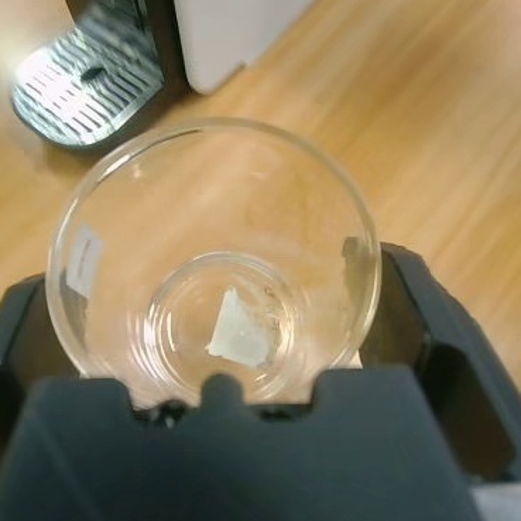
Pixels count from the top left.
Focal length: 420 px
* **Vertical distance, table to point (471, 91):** 0.000 meters
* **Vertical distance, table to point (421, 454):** 0.175 meters
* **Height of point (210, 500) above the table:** 0.179 meters
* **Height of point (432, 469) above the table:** 0.176 meters
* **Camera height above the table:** 0.229 meters
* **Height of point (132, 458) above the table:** 0.176 meters
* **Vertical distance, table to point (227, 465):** 0.177 meters
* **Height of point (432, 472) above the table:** 0.176 meters
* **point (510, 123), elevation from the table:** 0.000 meters
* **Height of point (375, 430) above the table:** 0.174 meters
